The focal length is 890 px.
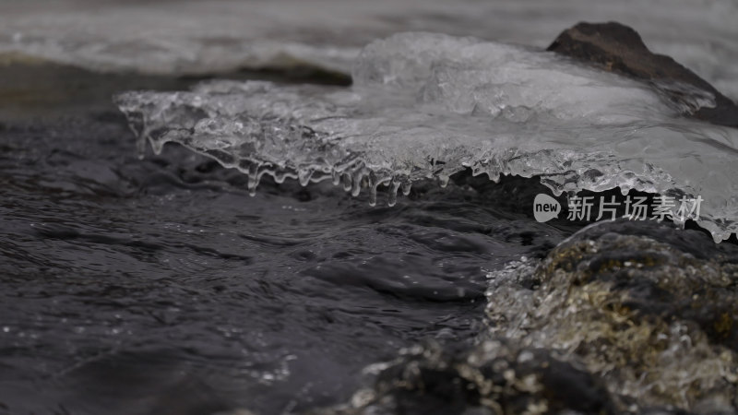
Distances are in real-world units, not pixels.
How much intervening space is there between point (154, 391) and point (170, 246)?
1002mm

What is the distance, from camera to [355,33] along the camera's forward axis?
6609mm

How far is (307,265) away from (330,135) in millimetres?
946

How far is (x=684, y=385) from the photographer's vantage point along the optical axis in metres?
2.09

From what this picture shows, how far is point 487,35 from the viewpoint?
21.3ft

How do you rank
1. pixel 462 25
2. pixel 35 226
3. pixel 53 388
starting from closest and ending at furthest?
pixel 53 388, pixel 35 226, pixel 462 25

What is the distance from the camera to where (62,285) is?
2600 millimetres

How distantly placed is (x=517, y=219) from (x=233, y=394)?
158 centimetres

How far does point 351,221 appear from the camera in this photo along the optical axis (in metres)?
3.41

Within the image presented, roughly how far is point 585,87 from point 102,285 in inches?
85.7

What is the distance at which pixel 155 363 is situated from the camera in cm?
222

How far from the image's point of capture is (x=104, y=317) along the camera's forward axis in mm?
2412

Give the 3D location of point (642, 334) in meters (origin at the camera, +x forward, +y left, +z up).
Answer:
(2.20, -0.68, -0.31)

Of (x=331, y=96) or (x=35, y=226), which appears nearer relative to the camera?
(x=35, y=226)

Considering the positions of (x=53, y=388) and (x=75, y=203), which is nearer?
(x=53, y=388)

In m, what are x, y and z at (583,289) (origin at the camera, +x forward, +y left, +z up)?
(2.35, -0.57, -0.22)

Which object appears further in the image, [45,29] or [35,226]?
[45,29]

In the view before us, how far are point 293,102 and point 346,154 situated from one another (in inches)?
27.6

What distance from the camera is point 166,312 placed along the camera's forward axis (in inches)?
97.5

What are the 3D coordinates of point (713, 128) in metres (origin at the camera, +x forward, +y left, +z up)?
(3.47, -1.35, 0.31)

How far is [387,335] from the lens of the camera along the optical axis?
2.44 m

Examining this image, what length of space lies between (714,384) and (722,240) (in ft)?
2.97

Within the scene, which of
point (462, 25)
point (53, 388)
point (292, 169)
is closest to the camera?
point (53, 388)
